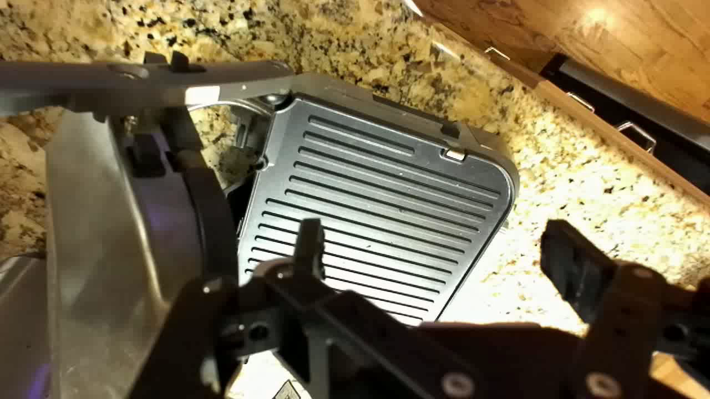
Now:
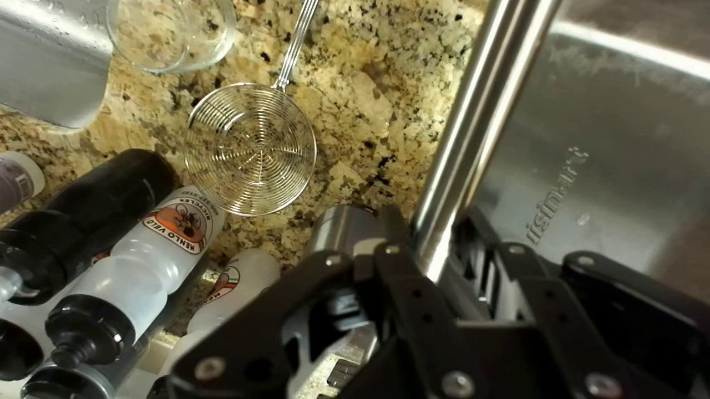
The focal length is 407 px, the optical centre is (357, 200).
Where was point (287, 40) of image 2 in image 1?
out of view
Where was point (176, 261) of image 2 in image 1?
out of view
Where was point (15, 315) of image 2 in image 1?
out of view
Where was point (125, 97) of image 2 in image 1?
out of view
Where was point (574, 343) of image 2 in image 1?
on the gripper
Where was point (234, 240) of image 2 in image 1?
out of view
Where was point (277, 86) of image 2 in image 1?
out of view
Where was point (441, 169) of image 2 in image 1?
moved
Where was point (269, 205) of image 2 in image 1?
out of view
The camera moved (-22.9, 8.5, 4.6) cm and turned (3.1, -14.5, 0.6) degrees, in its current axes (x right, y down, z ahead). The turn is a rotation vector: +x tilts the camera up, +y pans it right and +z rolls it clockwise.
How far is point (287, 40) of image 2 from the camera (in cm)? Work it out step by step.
Same point in image 1: out of view, so can't triangulate
Depth by eye ≈ 41.1 cm
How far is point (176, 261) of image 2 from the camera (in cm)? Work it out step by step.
Same point in image 1: out of view, so can't triangulate
Depth by eye ≈ 40.7 cm
